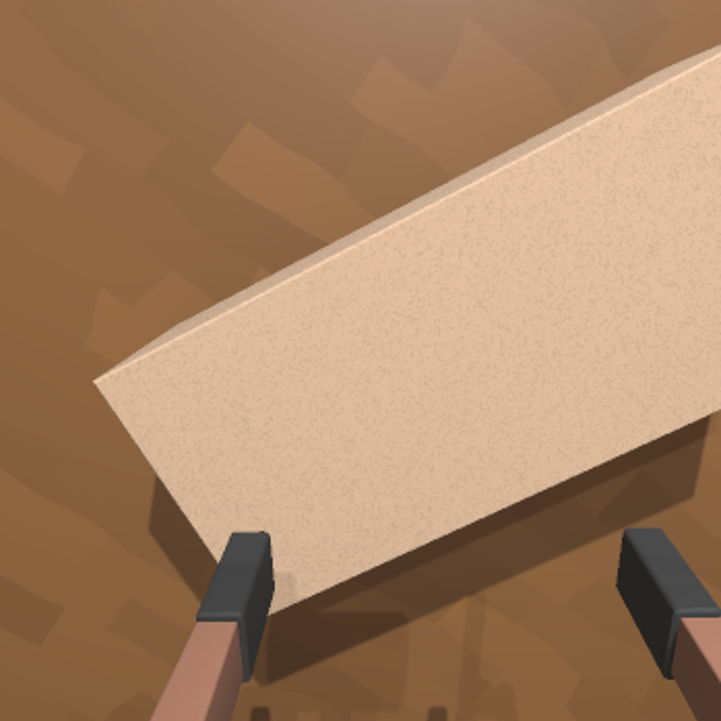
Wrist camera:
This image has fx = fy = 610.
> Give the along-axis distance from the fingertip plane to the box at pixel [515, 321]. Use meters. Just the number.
0.062
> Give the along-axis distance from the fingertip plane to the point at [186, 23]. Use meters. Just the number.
0.139
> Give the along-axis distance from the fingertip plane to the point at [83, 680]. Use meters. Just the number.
0.125
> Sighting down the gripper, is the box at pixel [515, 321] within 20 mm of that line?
no
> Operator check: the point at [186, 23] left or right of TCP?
left
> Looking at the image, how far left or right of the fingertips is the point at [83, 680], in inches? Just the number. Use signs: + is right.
-6.2
